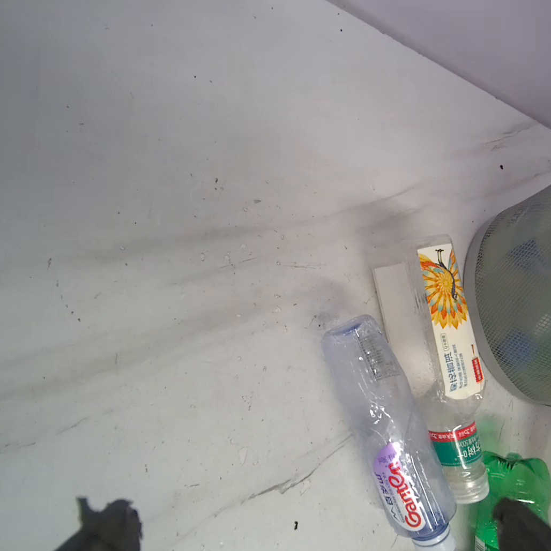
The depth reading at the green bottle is 311 millimeters.
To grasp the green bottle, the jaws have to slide right.
